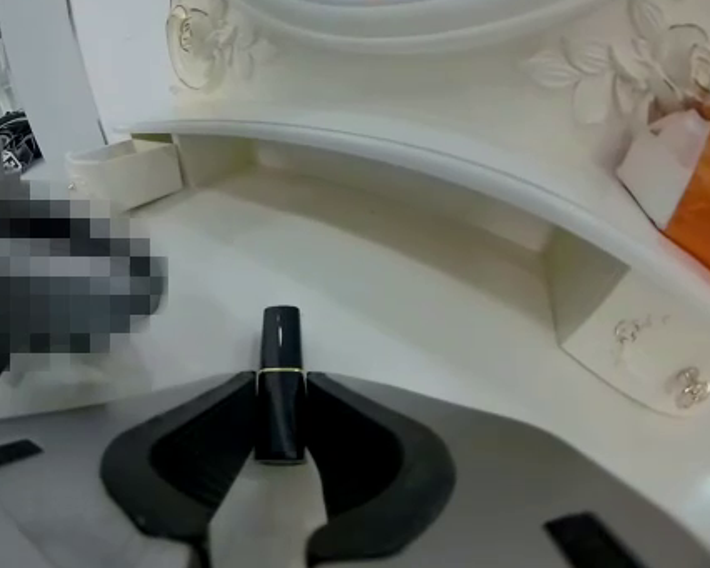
Query: Camera distance of the point at x=274, y=415? Give it in centimetres.
Result: approximately 10.0 centimeters
Query: How much is the distance from the point at x=200, y=269 to the point at x=330, y=17? Give it in centimetres.
Result: approximately 24.1 centimeters
Query: Who is nearer to the camera, the point at x=265, y=67 or the point at x=200, y=269?
Result: the point at x=200, y=269
Query: How far away does the point at x=307, y=312 sit from the point where this was shot? Give it in centimetres.
Result: approximately 15.7 centimeters
Query: Estimate, in the real 3D scene, the distance from the point at x=265, y=67 to the point at x=102, y=332. Give it in centimetres.
Result: approximately 30.0 centimeters
Query: How far is the point at x=307, y=312 from the point at x=95, y=288? Give it in centimetres.
Result: approximately 11.6 centimeters
Query: Would the point at x=95, y=288 be more than 3 centimeters from the camera in this shot?
Result: yes
